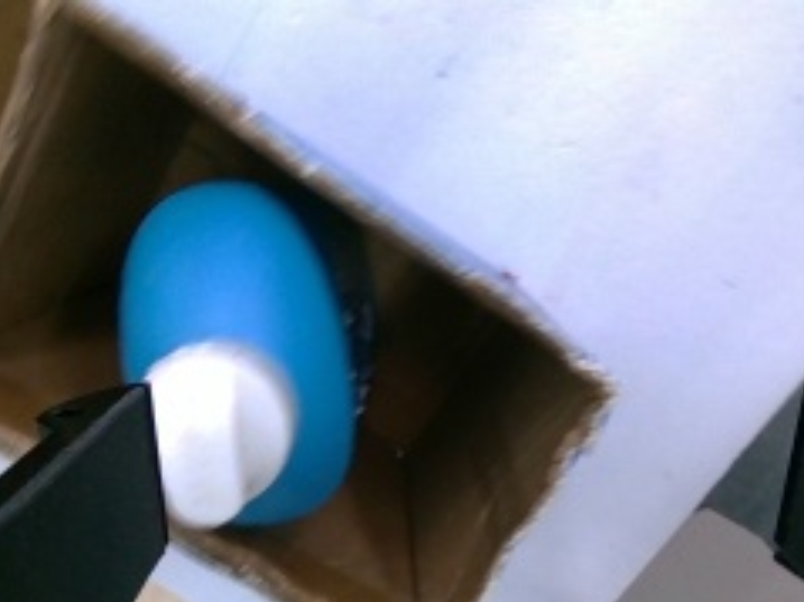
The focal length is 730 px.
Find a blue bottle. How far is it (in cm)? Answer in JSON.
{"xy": [237, 344], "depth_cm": 15.5}
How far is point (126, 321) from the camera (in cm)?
17.1
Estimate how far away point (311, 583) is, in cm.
20.8
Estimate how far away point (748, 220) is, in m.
0.325
